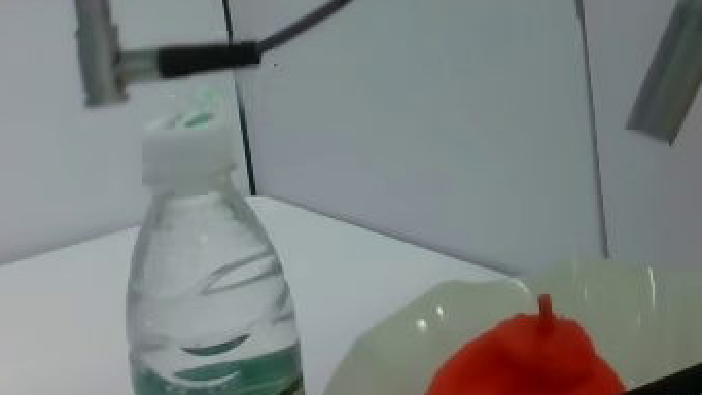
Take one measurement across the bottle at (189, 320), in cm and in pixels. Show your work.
True size ≈ 5.7 cm
Endpoints: (130, 328), (293, 307)
Size in pixels = √((293 − 130)² + (328 − 307)²) = 164 px
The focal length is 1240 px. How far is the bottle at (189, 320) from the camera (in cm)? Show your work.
Depth = focal length × true size ÷ size in pixels = 1240 × 5.7 ÷ 164 = 43.1 cm
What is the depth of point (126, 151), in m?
0.961
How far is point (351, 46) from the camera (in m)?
0.862
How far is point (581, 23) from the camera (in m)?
0.668
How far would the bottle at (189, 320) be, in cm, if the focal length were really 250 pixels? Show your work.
Depth = focal length × true size ÷ size in pixels = 250 × 5.7 ÷ 164 = 8.7 cm
